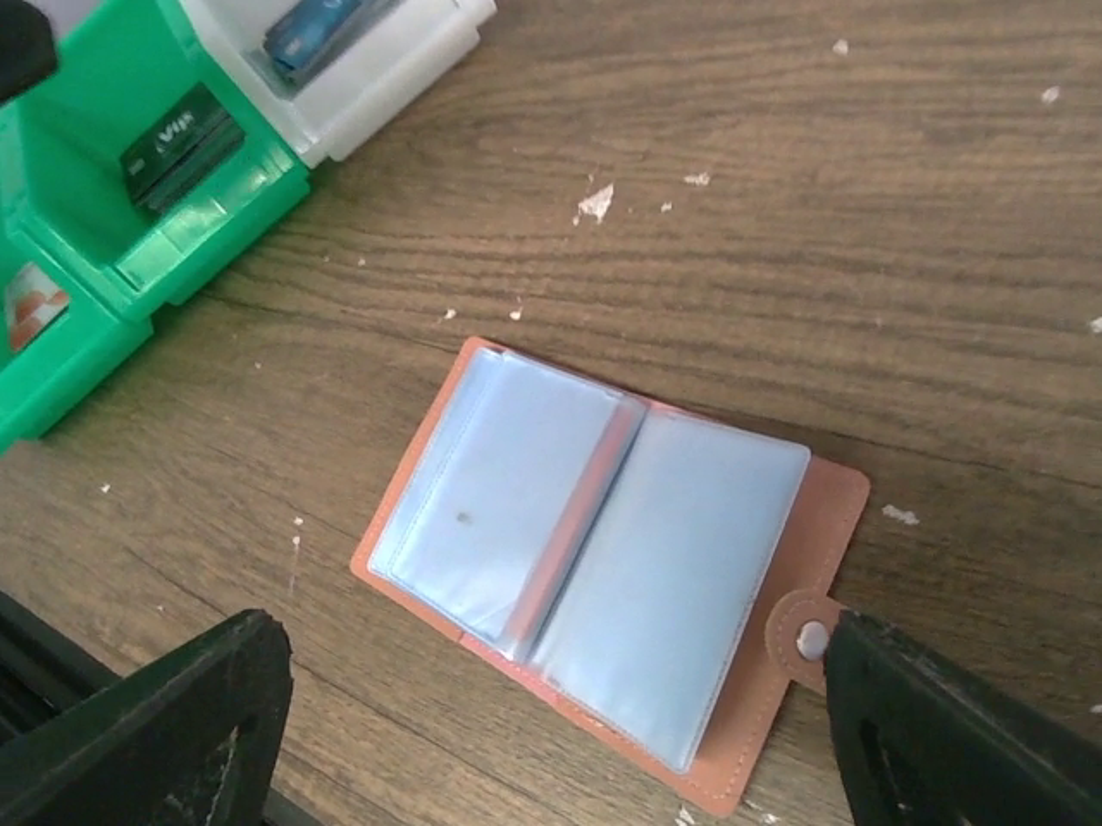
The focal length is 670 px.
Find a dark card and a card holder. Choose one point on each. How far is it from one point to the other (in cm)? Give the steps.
Dark card: pixel (181, 145), depth ≈ 40.6 cm
Card holder: pixel (603, 551), depth ≈ 21.4 cm
Gap across the image ≈ 31.8 cm
Depth gap = 40.6 − 21.4 = 19.2 cm
Distance = √(gap across the image² + depth gap²) = √(31.8² + 19.2²) = 37.1 cm
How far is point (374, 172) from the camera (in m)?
0.35
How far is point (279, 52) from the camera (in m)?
0.41
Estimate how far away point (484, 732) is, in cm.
21.9
